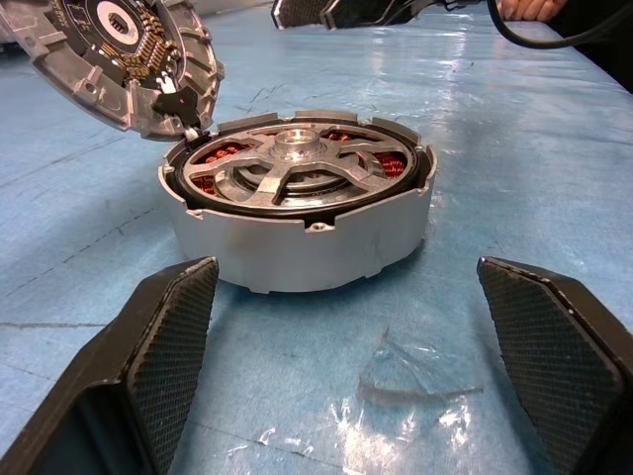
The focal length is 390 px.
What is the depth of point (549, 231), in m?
0.152
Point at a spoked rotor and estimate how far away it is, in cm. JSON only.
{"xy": [297, 172], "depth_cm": 12.6}
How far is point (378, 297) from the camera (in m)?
0.125
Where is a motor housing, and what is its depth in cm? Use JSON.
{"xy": [297, 246], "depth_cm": 10.3}
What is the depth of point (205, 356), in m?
0.108
